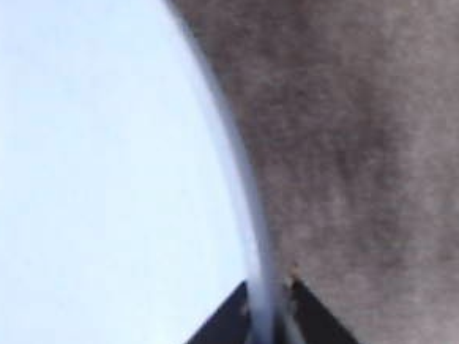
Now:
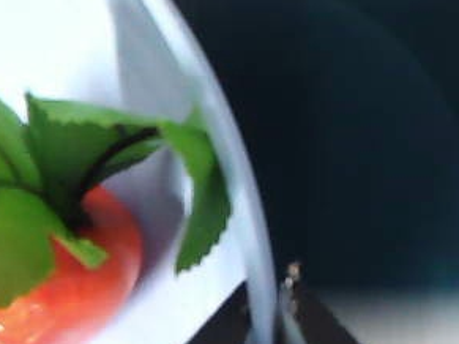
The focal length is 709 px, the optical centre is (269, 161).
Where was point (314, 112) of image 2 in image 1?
out of view
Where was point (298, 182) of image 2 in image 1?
out of view
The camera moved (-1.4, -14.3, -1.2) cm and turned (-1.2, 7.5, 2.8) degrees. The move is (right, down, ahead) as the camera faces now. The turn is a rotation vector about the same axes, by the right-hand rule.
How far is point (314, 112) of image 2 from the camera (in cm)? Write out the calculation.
In image 1: out of view, so can't triangulate
Estimated depth ≈ 20.1 cm
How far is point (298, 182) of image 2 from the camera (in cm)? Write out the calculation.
In image 1: out of view, so can't triangulate
Estimated depth ≈ 20.4 cm
